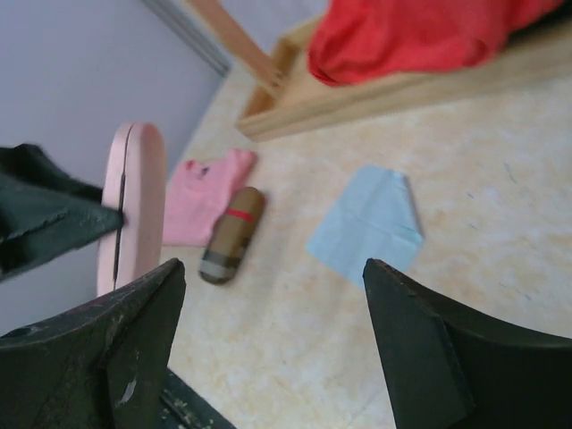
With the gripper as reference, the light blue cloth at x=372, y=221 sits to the right.
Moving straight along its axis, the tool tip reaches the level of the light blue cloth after 17.4cm.
